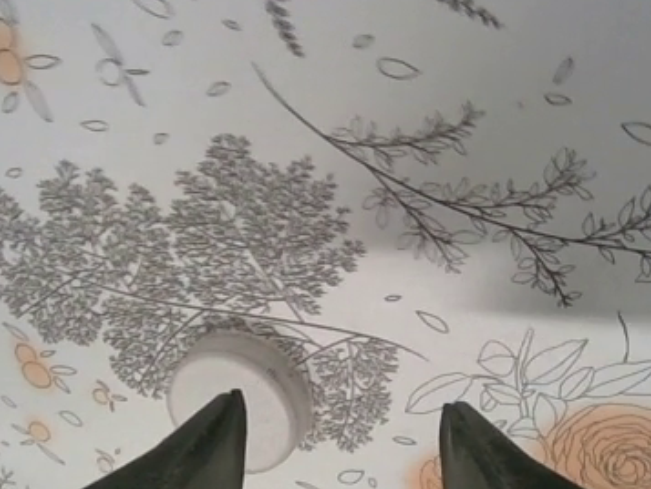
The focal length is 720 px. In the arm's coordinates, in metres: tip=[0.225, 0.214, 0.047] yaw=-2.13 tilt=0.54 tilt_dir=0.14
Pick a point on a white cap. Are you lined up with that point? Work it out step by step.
White cap: at (270, 427)
Where the gripper would land: (397, 334)
Offset right in the picture ≈ -0.031 m
Offset up in the picture ≈ -0.028 m
Picture right, in the arm's axes = (cos(yaw), sin(yaw)) = (cos(-2.13), sin(-2.13)) = (-0.531, -0.848)
Picture up, in the arm's axes = (-sin(yaw), cos(yaw)) = (0.848, -0.531)
Move = offset right · picture right + offset up · picture up = -0.031 · (-0.531, -0.848) + (-0.028) · (0.848, -0.531) = (-0.007, 0.041) m
New position = tip + move = (0.225, 0.214) + (-0.007, 0.041) = (0.218, 0.255) m
Length of the move = √((-0.007)² + 0.041²) = 0.042 m
Lined up (within 0.02 m)? 0.042 ≥ 0.02, so no
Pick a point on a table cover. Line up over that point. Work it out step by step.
Table cover: at (584, 106)
Where the gripper would land: (397, 334)
Offset right in the picture ≈ 0.037 m
Offset up in the picture ≈ 0.058 m
Picture right, in the arm's axes = (cos(yaw), sin(yaw)) = (cos(-2.13), sin(-2.13)) = (-0.531, -0.848)
Picture up, in the arm's axes = (-sin(yaw), cos(yaw)) = (0.848, -0.531)
Move = offset right · picture right + offset up · picture up = 0.037 · (-0.531, -0.848) + 0.058 · (0.848, -0.531) = (0.030, -0.062) m
New position = tip + move = (0.225, 0.214) + (0.030, -0.062) = (0.255, 0.152) m
Length of the move = √(0.030² + (-0.062)²) = 0.069 m
Lined up before moving (within 0.02 m)? 0.069 ≥ 0.02, so no
